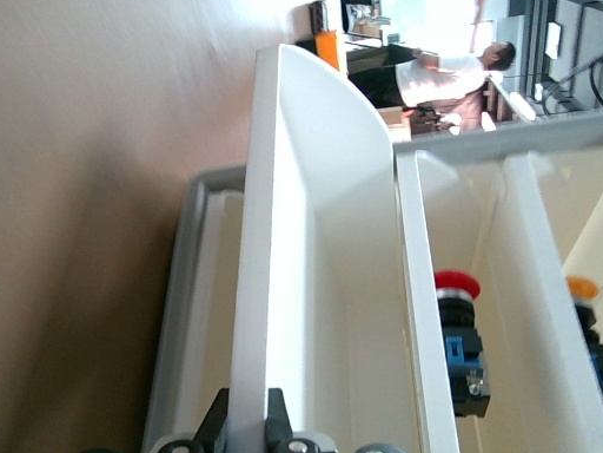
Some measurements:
* **pixel of the red-capped button:** (x=458, y=282)
